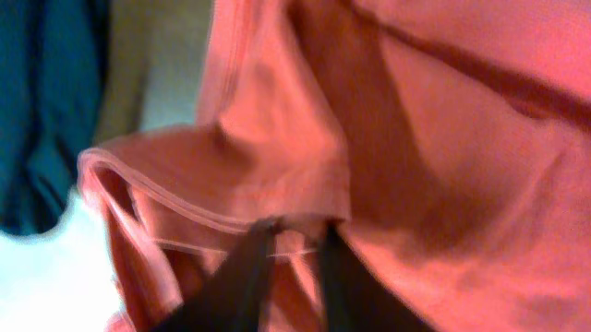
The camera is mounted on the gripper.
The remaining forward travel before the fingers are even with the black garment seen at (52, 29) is 9.8 cm.
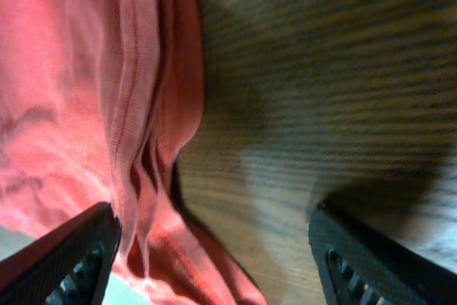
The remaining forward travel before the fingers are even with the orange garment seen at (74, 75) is 5.3 cm.
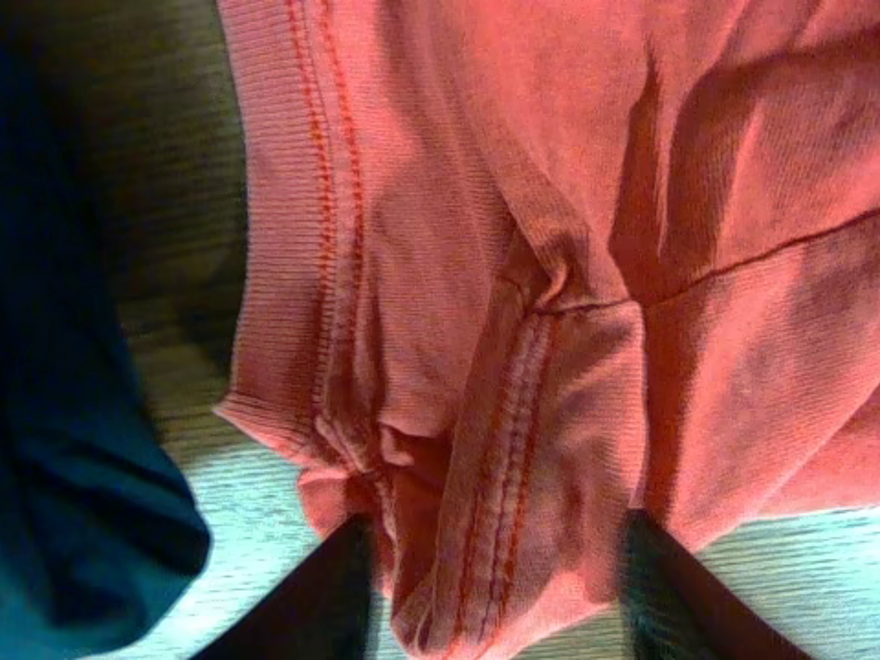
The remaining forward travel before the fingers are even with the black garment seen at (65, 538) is 0.7 cm.
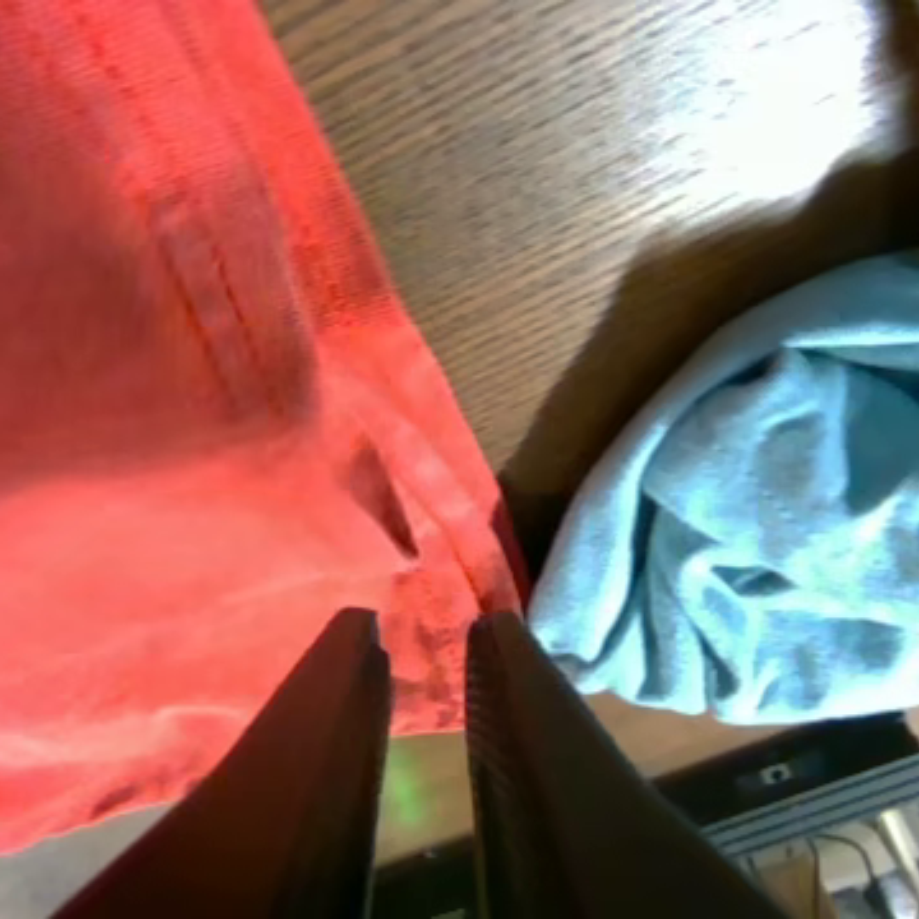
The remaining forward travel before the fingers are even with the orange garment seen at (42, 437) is 4.6 cm.
